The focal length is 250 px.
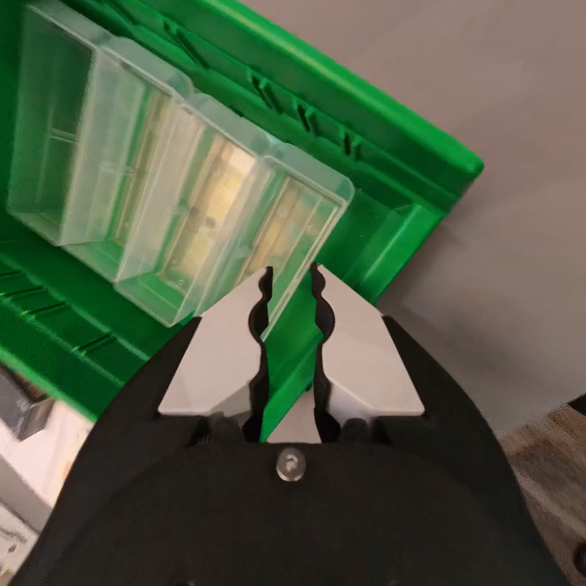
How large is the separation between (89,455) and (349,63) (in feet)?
0.726

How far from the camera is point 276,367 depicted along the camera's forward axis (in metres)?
0.225

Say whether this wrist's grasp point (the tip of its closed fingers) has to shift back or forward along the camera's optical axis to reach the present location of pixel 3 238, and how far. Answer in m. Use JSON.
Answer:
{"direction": "forward", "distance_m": 0.064}

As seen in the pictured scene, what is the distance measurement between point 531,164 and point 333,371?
0.180 metres

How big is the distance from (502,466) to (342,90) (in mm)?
107

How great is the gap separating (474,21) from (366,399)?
0.208 metres

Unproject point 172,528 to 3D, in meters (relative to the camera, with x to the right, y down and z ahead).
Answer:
(-0.020, 0.039, 0.041)

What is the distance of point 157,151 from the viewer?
7.05 inches

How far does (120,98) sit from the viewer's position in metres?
0.166

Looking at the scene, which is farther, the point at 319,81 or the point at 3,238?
the point at 3,238

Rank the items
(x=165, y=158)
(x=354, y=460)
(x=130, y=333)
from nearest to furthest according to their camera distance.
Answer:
(x=354, y=460) < (x=165, y=158) < (x=130, y=333)

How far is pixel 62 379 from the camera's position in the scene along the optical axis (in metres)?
0.157

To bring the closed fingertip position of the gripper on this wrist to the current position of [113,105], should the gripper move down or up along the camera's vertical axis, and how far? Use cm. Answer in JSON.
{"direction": "up", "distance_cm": 11.1}

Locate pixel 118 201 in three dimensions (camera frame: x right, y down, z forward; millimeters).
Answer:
(-147, -77, 207)

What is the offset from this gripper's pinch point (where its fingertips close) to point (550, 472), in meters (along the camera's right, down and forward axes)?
(0.924, 0.659, 0.730)

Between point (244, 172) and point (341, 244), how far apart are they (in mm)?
88

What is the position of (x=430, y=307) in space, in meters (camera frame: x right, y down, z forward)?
(0.102, 0.011, 0.183)

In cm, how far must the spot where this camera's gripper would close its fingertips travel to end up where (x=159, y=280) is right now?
13.4

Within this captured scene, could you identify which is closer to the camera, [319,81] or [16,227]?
[319,81]

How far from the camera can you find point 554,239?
0.154 metres

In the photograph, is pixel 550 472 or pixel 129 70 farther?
pixel 550 472

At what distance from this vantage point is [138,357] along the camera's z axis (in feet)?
0.624

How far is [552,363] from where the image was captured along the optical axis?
0.173m

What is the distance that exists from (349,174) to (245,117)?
0.079 m

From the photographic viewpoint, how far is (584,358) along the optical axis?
168 millimetres

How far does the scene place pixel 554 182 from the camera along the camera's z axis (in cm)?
14.6

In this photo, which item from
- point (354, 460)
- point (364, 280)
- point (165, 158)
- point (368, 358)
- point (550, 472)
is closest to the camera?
point (354, 460)
